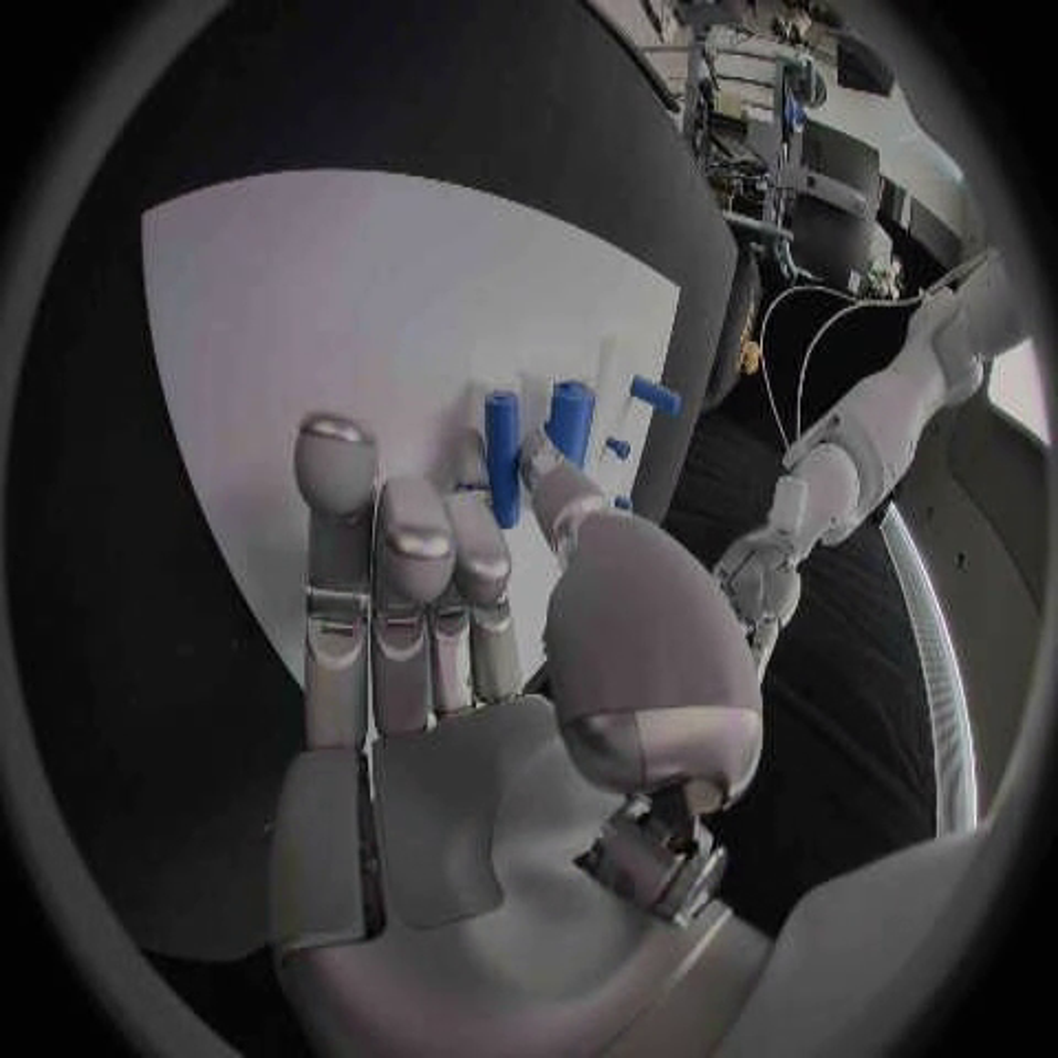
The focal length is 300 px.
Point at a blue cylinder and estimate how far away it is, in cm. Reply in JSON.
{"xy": [567, 428], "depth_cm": 14.9}
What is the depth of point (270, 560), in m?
0.09
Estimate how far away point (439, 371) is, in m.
0.11
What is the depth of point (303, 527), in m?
0.09
